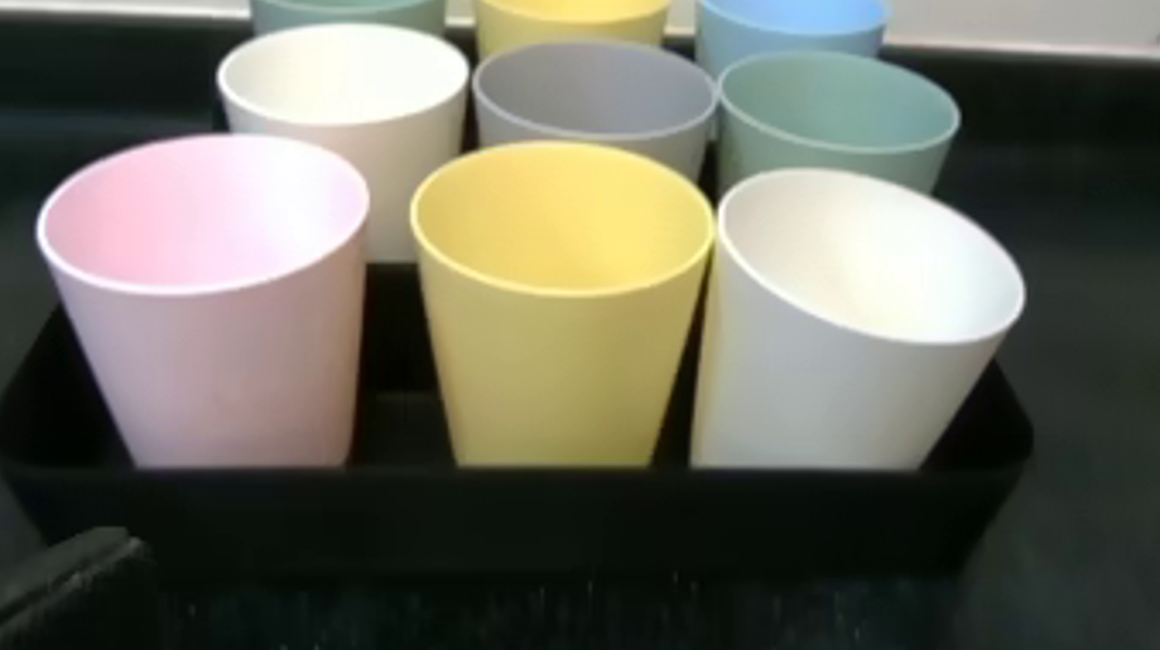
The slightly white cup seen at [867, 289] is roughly 6.5 cm across.
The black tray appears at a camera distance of 26.6 cm.
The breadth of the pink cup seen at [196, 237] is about 6.4 cm.
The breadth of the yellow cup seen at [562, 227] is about 6.3 cm.
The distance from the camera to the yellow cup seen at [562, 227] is 30.6 cm.
